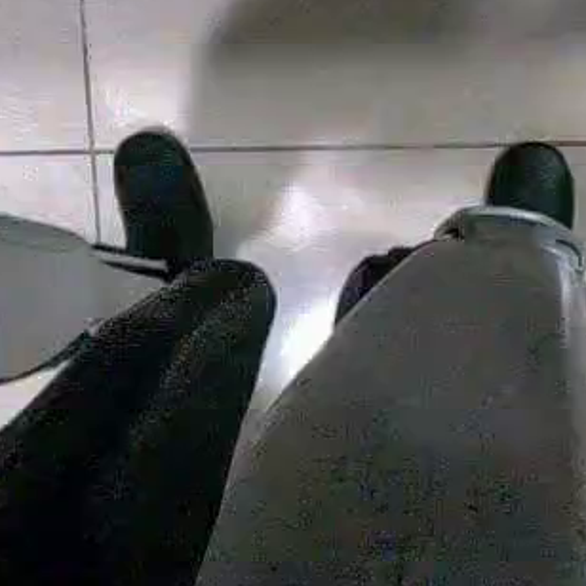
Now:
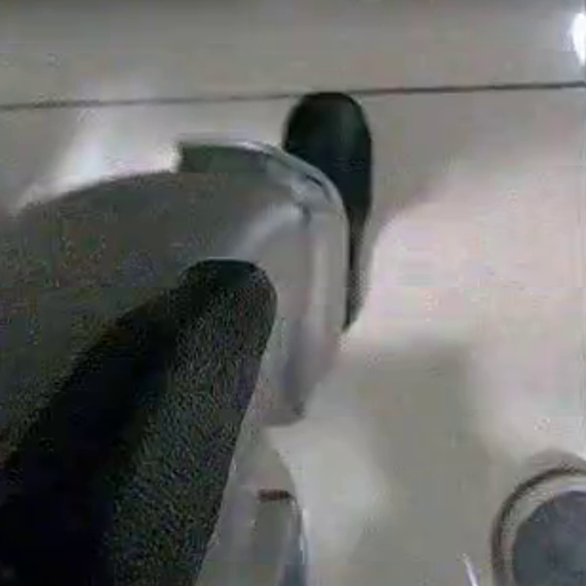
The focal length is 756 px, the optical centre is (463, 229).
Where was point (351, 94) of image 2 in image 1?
[555, 145]
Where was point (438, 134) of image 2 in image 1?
out of view
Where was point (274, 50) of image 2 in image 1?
[485, 102]
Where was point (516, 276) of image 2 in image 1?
out of view
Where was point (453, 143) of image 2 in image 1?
out of view
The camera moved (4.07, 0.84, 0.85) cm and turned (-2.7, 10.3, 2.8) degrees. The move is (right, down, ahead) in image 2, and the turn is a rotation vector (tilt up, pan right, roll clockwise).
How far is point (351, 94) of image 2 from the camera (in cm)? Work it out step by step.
Same point in image 1: (555, 145)
Lens distortion: small
With the camera's turn undone = (555, 145) rotated by (2.7, -10.3, -2.8) degrees = (414, 108)
Shift in x = 414 − 351 = 63 px
Pixels from centre = 414 − 463 = -49 px
Depth = (focal length × move right − pixels from centre × move ahead) / shift = (756 × 4.07 − (-49) × 0.85) / 63 = (3076.92 − (-41.65)) / 63 = 3118.57 / 63 = 49.5 cm
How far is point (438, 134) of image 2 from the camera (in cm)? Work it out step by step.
Same point in image 1: out of view, so can't triangulate
Estimated depth ≈ 49.7 cm
